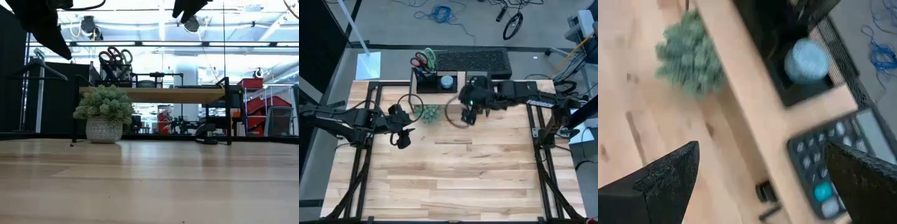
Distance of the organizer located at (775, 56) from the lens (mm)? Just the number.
309
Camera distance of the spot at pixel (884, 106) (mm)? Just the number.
1552
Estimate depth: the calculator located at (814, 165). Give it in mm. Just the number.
270
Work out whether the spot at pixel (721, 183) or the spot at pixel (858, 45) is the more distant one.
spot at pixel (858, 45)
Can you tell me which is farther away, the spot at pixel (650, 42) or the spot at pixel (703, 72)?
spot at pixel (650, 42)
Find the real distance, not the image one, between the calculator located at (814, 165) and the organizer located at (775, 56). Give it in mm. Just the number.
167
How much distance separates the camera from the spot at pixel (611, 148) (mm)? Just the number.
345
